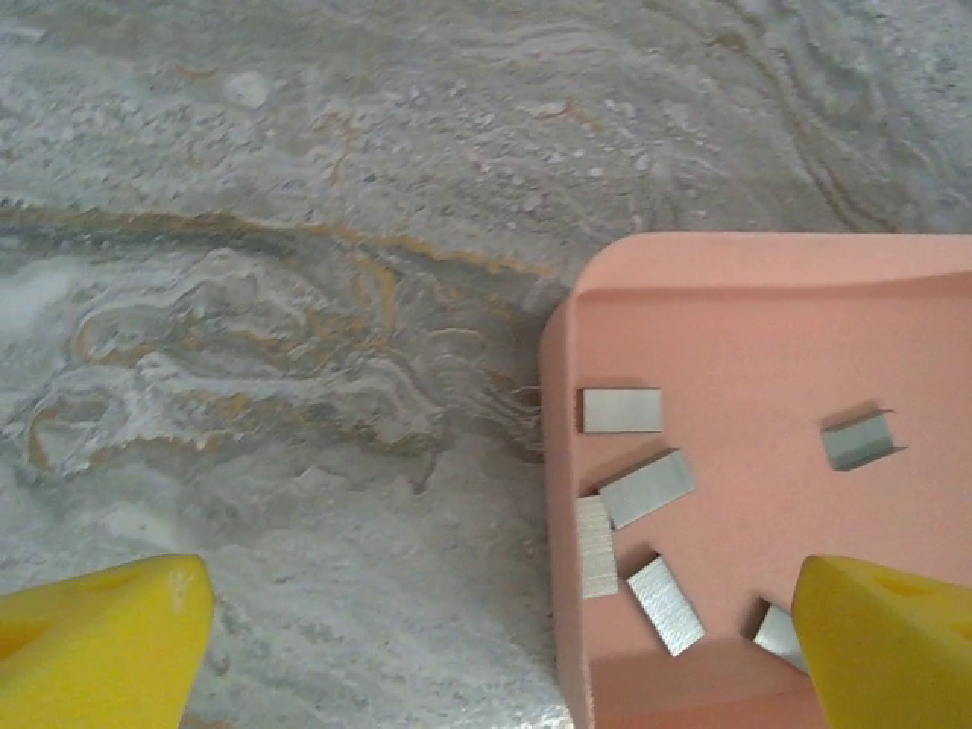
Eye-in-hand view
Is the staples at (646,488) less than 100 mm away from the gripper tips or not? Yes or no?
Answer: Yes.
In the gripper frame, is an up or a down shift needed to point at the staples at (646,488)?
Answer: Down.
